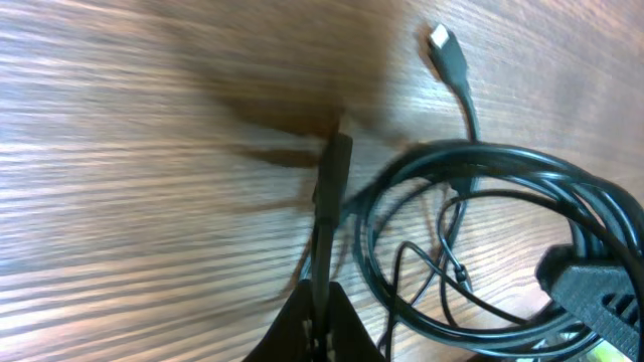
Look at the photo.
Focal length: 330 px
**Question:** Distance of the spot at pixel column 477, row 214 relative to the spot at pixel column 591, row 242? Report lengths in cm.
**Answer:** Around 12.5 cm.

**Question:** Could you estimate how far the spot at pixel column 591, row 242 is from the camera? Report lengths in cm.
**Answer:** It's about 11.1 cm away.

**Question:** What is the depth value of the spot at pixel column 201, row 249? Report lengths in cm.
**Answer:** 12.3 cm, roughly.

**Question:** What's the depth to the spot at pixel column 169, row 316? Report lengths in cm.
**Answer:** I'd say 12.8 cm.

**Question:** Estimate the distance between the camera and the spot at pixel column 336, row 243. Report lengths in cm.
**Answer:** I'd say 16.6 cm.

